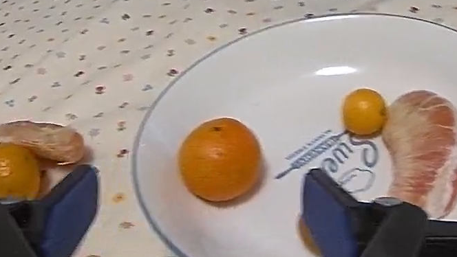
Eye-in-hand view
Estimate depth: the peeled pomelo segment at [425, 135]. Reply in plain English.
Answer: The distance from the camera to the peeled pomelo segment at [425, 135] is 9 inches.
Width of the brownish-yellow round fruit at [219, 153] greater than 1 inch? Reply YES or NO.
Answer: YES
The plate at [284, 79] is how far from the camera? Reply in plain English.
Answer: From the viewpoint of this photo, the plate at [284, 79] is 13 inches away.
